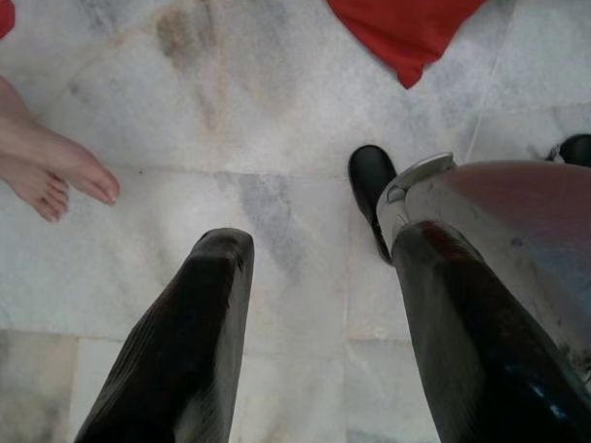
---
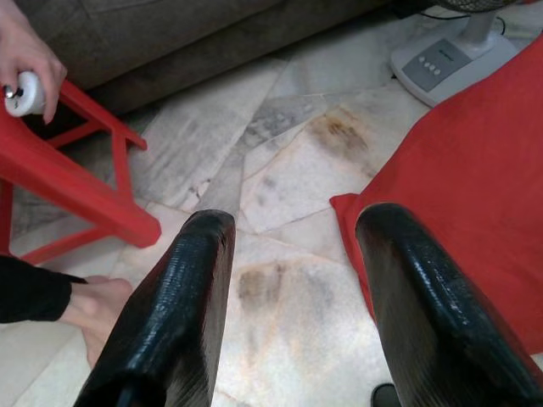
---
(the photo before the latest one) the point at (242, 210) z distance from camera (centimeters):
64.6
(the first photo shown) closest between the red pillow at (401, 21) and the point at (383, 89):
red pillow at (401, 21)
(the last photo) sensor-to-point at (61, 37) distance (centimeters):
67.1
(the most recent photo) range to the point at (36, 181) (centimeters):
58.5
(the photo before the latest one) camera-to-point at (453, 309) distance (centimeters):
6.8
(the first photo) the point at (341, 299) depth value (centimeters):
65.5
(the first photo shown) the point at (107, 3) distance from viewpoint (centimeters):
60.6
